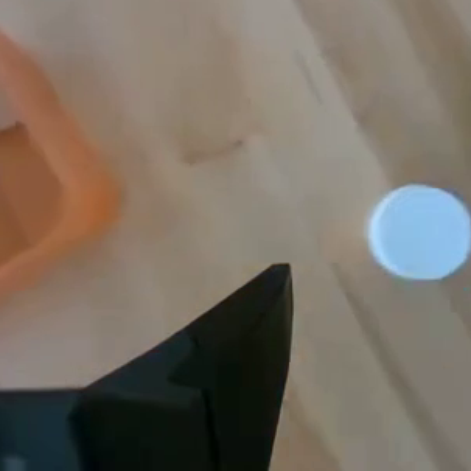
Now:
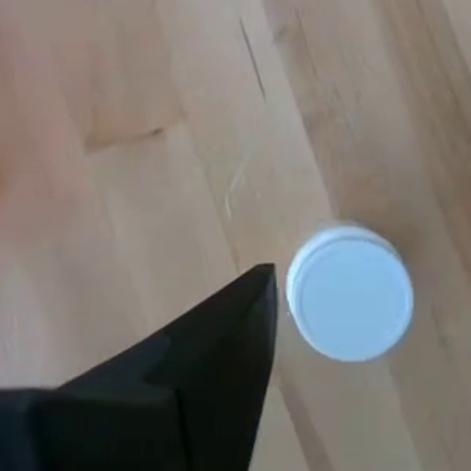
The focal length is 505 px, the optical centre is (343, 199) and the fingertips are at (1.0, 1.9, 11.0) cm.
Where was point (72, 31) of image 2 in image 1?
[163, 74]
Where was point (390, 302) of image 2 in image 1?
[453, 229]
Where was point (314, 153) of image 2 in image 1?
[367, 142]
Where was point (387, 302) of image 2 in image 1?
[451, 229]
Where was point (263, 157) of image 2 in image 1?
[326, 152]
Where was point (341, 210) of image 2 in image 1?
[396, 183]
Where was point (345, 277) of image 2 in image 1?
[416, 216]
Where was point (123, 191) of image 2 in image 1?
[218, 194]
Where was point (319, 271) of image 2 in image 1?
[393, 214]
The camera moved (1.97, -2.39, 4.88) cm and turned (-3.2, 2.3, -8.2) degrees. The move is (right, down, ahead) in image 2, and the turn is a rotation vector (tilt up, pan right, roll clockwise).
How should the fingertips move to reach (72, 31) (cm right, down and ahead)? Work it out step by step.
In image 1: (163, 74)
Lens distortion: small
With the camera's turn undone = (163, 74) rotated by (3.2, -2.3, 8.2) degrees = (159, 15)
Parallax in x = 159 − 72 = 87 px
Pixels from centre = 159 − 343 = -184 px
Depth = (focal length × move right − pixels from centre × move ahead) / parallax = (505 × 1.97 − (-184) × 4.88) / 87 = (994.85 − (-897.92)) / 87 = 1892.77 / 87 = 21.8 cm
Right of the camera ≈ -11.9 cm
Down from the camera ≈ -7.3 cm
From the fingertips = (right, down, depth) − fingertips = (-11.9, -7.3, 21.8) − (1.0, 1.9, 11.0) = (-12.9, -9.2, 10.8) cm
Between the fingers? no
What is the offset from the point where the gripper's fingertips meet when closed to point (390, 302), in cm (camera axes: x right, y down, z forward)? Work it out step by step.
In image 1: (453, 229)
Lens distortion: small
With the camera's turn undone = (453, 229) rotated by (3.2, -2.3, 8.2) degrees = (428, 215)
Parallax in y = 215 − 302 = -87 px
Pixels from centre = 215 − 199 = 16 px
Depth = (focal length × move down − pixels from centre × move ahead) / parallax = (505 × (-2.39) − 16 × 4.88) / (-87) = (-1206.95 − 78.08) / (-87) = -1285.03 / (-87) = 14.8 cm
Right of the camera = (x − centre x) × depth / focal length = (390 − 343) × 14.8 / 505 = 1.4 cm
Down from the camera = (y − centre y) × depth / focal length = (302 − 199) × 14.8 / 505 = 3.0 cm
From the fingertips = (right, down, depth) − fingertips = (1.4, 3.0, 14.8) − (1.0, 1.9, 11.0) = (0.4, 1.1, 3.8) cm
Between the fingers? no
